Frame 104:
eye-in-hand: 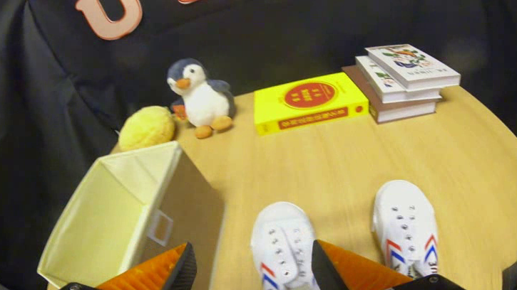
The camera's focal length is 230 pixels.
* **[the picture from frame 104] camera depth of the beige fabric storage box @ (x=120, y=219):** 37cm
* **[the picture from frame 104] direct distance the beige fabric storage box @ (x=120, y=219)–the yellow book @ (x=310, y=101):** 50cm
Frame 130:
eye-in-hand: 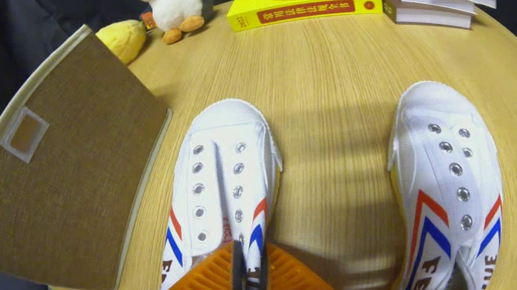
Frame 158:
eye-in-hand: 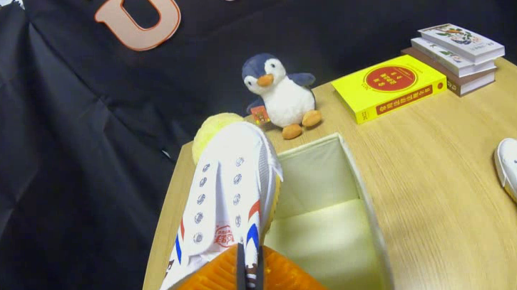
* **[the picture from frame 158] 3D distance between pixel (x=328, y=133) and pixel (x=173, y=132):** 70cm
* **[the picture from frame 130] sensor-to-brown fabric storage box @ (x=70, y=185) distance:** 14cm
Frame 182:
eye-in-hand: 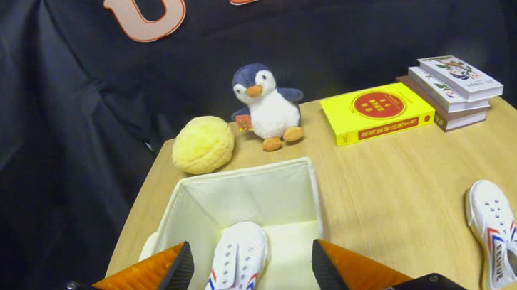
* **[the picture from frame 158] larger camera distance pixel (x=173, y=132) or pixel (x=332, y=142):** pixel (x=173, y=132)
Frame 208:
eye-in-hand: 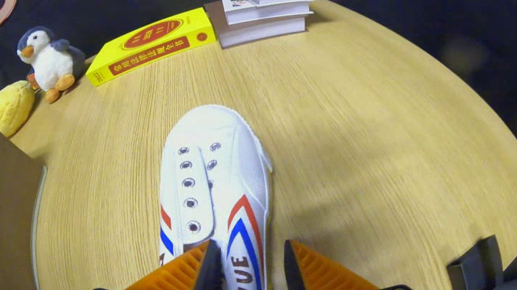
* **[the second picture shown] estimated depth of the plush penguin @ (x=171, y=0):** 36cm
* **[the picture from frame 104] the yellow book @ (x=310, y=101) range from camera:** 53cm
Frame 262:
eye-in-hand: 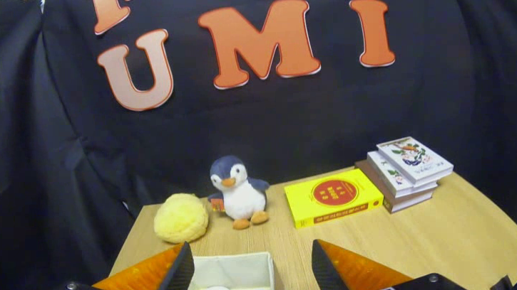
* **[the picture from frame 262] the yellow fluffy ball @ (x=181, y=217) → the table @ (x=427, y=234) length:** 65cm
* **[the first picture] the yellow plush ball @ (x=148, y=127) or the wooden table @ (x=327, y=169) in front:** the wooden table
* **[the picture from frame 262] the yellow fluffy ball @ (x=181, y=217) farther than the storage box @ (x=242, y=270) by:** 20cm
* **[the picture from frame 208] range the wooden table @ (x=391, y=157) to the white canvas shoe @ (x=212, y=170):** 17cm
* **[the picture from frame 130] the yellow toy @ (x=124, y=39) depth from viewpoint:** 40cm
